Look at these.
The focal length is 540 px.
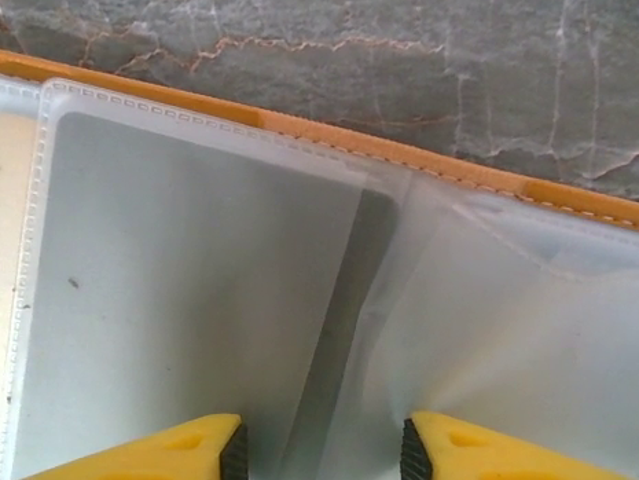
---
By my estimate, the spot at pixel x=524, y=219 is 85 mm from the camera.
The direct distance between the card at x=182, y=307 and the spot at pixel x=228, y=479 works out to 30 mm.
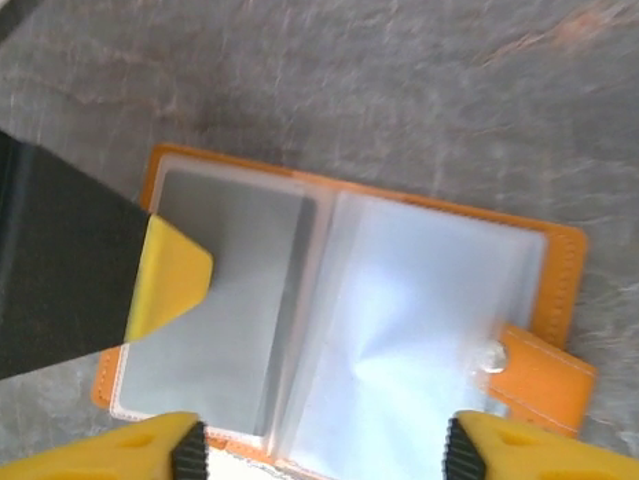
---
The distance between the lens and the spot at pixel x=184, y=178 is 207 mm.
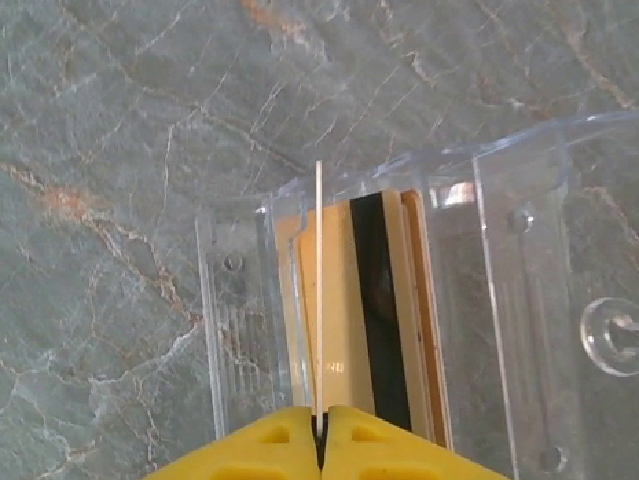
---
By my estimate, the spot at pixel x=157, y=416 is 185 mm from the camera.
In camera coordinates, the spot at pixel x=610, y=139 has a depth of 225 mm.
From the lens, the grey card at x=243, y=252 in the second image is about 195 mm away.
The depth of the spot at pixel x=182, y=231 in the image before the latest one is 205 mm.
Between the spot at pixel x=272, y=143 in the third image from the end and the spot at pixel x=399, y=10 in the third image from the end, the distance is 29 mm.
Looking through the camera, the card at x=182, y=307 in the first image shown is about 94 mm away.
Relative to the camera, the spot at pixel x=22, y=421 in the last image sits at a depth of 178 mm.
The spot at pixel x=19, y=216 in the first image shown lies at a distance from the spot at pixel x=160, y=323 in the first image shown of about 31 mm.
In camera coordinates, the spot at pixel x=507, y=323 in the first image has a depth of 89 mm.
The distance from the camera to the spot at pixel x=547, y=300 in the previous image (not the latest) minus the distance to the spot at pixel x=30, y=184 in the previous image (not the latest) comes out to 37 mm.
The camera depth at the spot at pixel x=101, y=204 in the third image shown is 188 mm.
